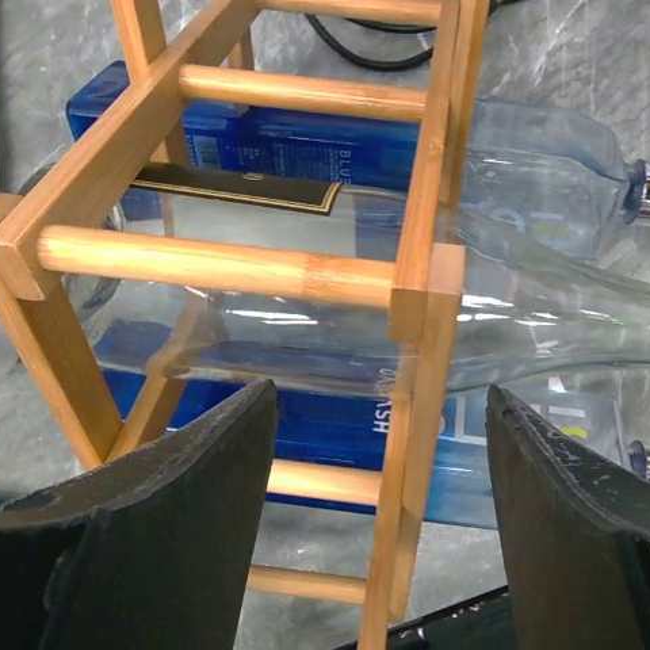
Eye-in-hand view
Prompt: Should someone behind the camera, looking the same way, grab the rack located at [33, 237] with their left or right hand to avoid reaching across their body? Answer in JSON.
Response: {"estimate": "left"}

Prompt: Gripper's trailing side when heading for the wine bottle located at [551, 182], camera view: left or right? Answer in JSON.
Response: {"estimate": "left"}

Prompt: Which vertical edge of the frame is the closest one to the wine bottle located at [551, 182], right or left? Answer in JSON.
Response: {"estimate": "right"}

